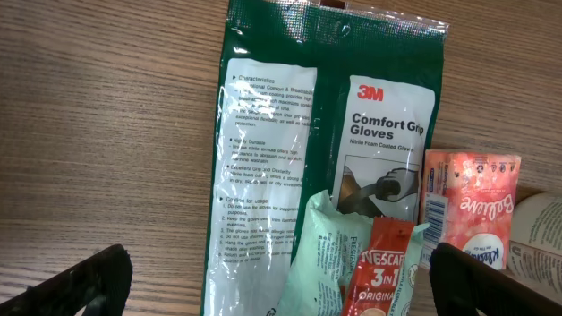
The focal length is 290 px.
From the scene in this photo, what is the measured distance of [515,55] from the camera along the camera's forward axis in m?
0.197

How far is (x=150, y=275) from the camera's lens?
177 mm

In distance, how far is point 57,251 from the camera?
0.555 feet

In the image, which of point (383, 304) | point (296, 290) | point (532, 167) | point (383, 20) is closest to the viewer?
point (383, 304)

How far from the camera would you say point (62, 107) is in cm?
16.4

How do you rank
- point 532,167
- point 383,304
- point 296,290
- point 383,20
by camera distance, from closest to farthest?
point 383,304
point 296,290
point 383,20
point 532,167

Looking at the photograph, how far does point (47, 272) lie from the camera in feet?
0.556

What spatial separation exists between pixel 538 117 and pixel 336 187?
0.159 metres

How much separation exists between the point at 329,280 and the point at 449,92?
0.480 feet

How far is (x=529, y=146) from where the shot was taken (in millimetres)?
204

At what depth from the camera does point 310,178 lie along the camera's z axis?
173 mm

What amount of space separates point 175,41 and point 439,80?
16.8 cm

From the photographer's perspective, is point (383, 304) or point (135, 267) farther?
point (135, 267)

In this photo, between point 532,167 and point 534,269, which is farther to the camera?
point 532,167

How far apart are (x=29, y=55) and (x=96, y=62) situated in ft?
0.113

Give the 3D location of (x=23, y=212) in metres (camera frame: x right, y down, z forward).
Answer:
(-0.147, 0.031, 0.165)

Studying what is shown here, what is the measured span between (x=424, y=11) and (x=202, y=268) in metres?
0.218

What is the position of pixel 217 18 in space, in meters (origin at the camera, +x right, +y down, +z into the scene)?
(-0.038, -0.082, 0.171)

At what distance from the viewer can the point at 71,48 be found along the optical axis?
163 mm

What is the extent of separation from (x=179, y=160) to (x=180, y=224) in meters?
0.039

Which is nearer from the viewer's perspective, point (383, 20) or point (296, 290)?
point (296, 290)

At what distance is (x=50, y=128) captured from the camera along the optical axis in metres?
0.164

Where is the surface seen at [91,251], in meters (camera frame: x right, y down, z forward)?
(-0.112, 0.056, 0.172)
